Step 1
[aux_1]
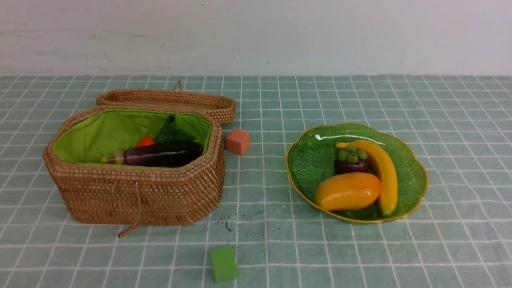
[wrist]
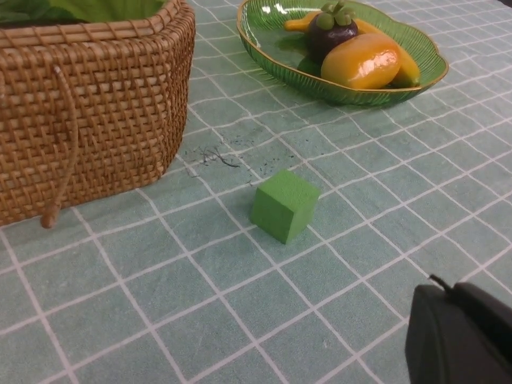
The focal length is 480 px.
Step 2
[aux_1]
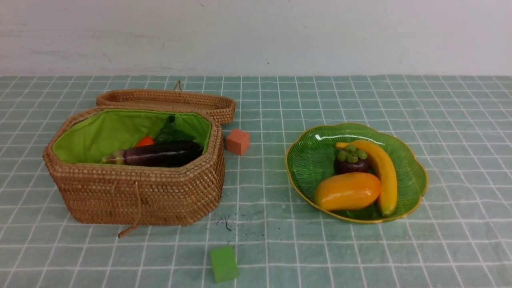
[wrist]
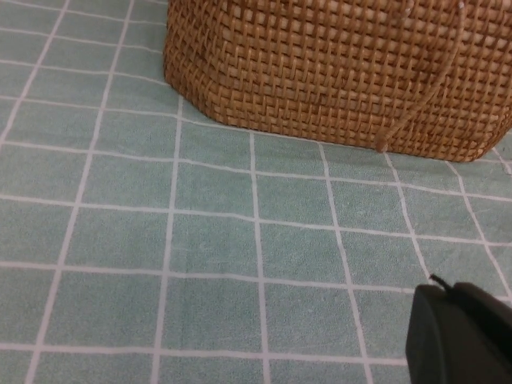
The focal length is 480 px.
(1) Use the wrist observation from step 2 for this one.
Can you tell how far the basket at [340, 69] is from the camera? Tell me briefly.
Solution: Looks like 291 millimetres.
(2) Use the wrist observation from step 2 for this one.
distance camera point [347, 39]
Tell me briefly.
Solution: 278 millimetres, roughly.
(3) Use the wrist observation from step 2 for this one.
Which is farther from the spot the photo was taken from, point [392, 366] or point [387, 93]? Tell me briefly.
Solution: Point [387, 93], I'd say.
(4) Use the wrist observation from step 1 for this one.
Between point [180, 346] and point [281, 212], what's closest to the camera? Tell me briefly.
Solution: It's point [180, 346].
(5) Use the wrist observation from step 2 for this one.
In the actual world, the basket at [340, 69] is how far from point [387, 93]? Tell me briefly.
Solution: They're about 35 millimetres apart.
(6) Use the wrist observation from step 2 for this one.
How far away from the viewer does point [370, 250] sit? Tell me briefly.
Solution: The depth is 269 millimetres.
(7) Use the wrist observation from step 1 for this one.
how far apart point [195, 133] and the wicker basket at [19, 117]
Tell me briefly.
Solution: Approximately 176 millimetres.
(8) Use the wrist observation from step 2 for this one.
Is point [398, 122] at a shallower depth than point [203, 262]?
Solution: nope
